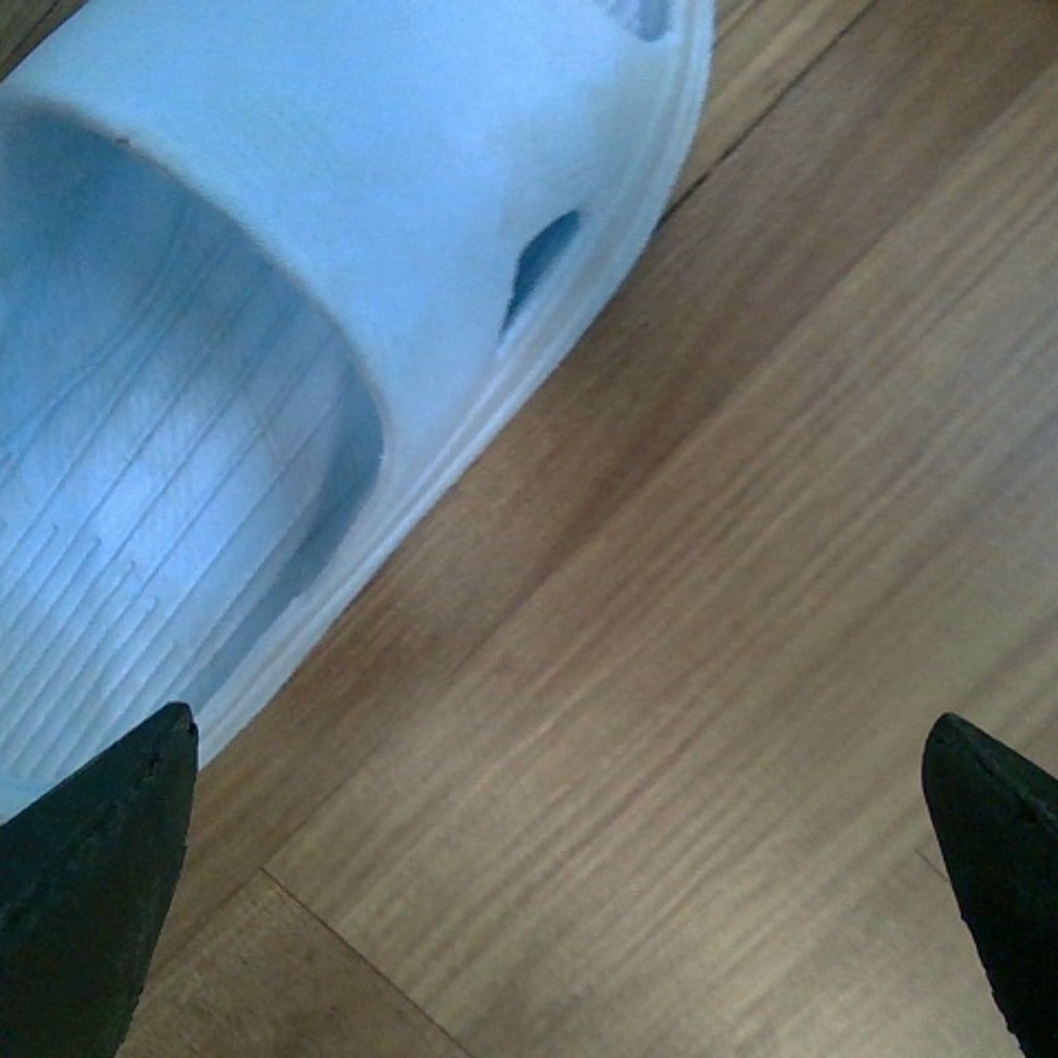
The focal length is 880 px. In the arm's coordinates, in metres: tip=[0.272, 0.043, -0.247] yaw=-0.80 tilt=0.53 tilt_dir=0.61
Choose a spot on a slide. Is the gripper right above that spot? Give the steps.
Slide: pixel (272, 331)
Where the gripper would land: (484, 641)
Offset right in the image ~ -0.045 m
Offset up in the image ~ 0.063 m
Image right, in the arm's axes = (cos(yaw), sin(yaw)) = (cos(-0.80), sin(-0.80)) = (0.697, -0.717)
Image up, in the arm's axes = (-sin(yaw), cos(yaw)) = (0.717, 0.697)
Move = offset right * image right + offset up * image up = -0.045 * (0.697, -0.717) + 0.063 * (0.717, 0.697) = (0.014, 0.076) m
Goal = tip + move = (0.272, 0.043) + (0.014, 0.076) = (0.286, 0.119) m
Distance to move = sqrt(0.014**2 + 0.076**2) = 0.077 m
Lined up (within 0.02 m)? 0.077 >= 0.02, so no
